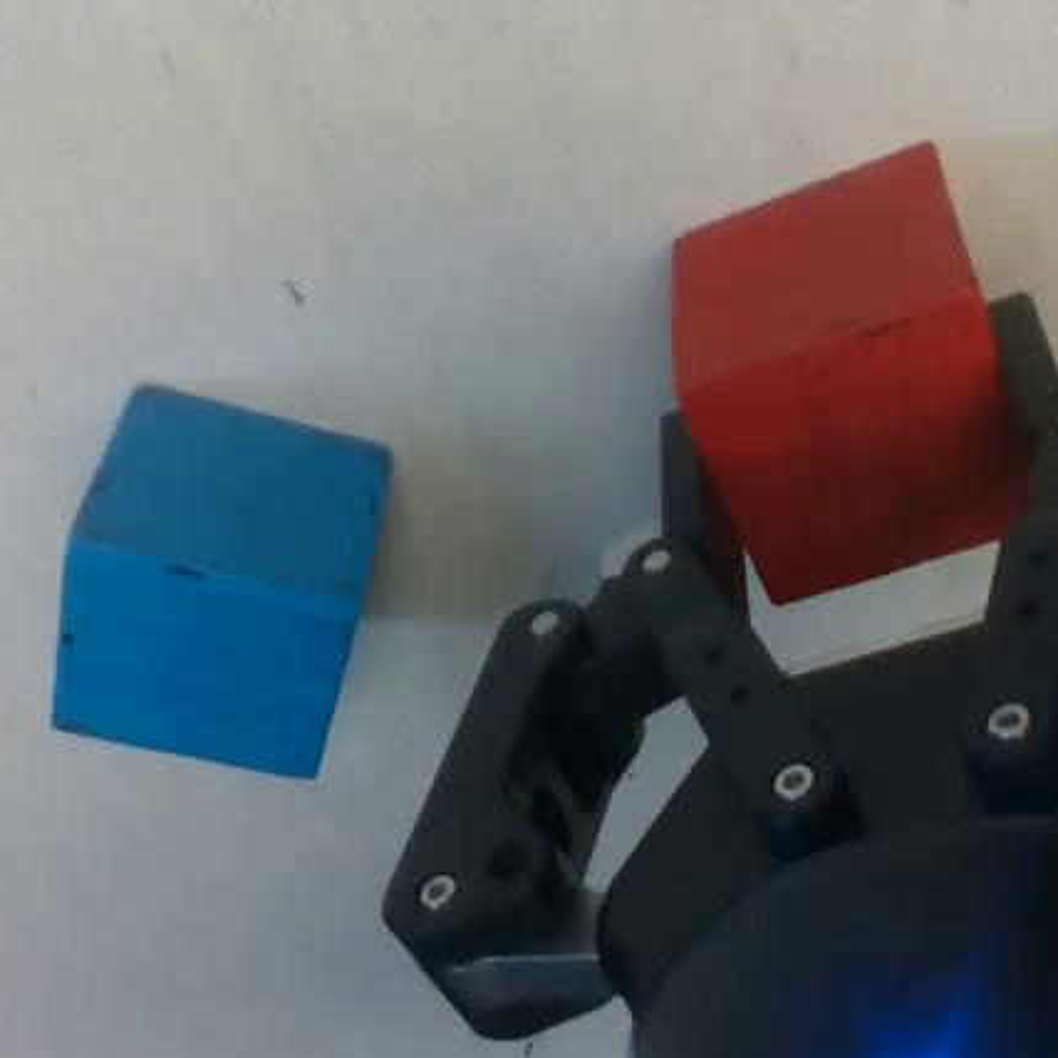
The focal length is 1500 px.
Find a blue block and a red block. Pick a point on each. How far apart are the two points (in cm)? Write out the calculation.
Blue block: at (219, 568), depth ≈ 26.0 cm
Red block: at (836, 358), depth ≈ 22.1 cm
Difference across the image ≈ 10.6 cm
Depth difference = 26.0 − 22.1 = 3.9 cm
Distance = √(difference across the image² + depth difference²) = √(10.6² + 3.9²) = 11.3 cm
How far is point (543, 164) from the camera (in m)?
0.260
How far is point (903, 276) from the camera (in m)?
0.223
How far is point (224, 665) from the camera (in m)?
0.272
